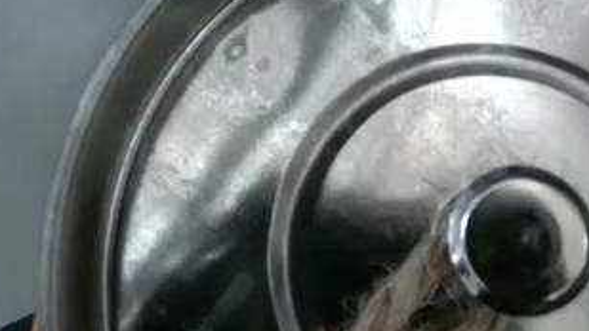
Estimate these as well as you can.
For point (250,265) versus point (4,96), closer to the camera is point (250,265).
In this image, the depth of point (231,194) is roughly 13.2cm.
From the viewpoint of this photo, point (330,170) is 13.3cm away.
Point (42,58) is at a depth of 126.2cm.
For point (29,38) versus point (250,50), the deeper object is point (29,38).
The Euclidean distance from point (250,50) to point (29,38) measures 126.4cm.
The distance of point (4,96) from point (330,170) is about 125.2cm.
